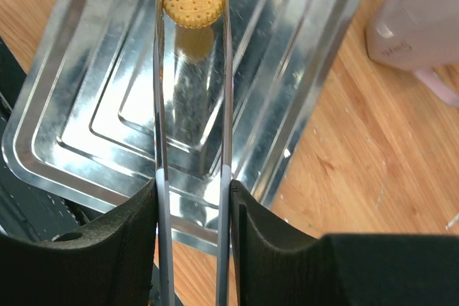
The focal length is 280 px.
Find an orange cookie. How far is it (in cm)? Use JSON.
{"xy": [193, 13], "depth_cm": 21.1}
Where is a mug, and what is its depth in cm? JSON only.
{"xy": [422, 32], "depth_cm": 19.8}
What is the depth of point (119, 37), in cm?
26.1
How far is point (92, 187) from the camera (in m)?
0.27
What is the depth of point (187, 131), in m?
0.27
